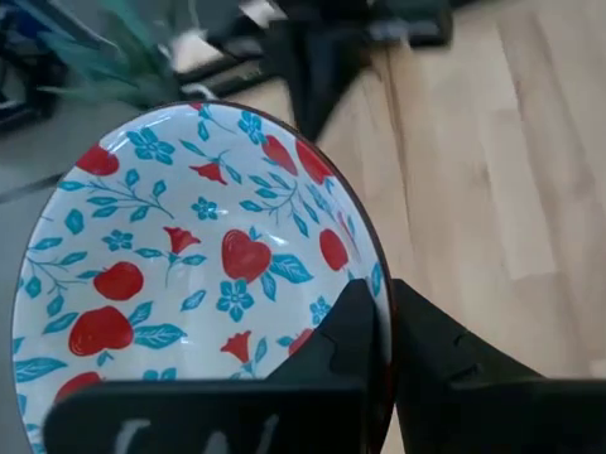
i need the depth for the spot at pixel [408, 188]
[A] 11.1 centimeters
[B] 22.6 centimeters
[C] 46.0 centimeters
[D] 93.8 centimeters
[C] 46.0 centimeters
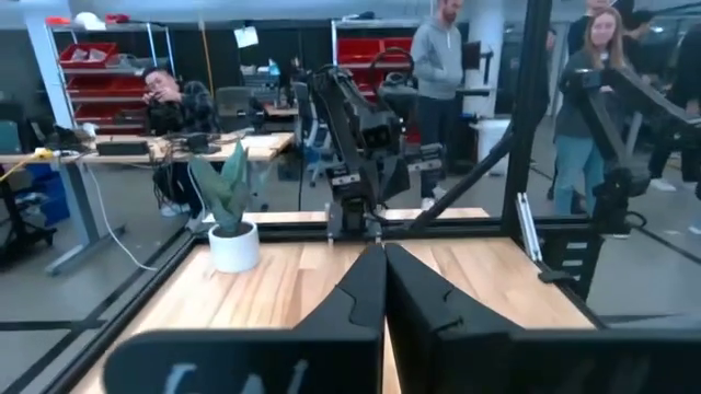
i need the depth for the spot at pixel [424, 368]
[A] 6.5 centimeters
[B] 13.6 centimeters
[A] 6.5 centimeters
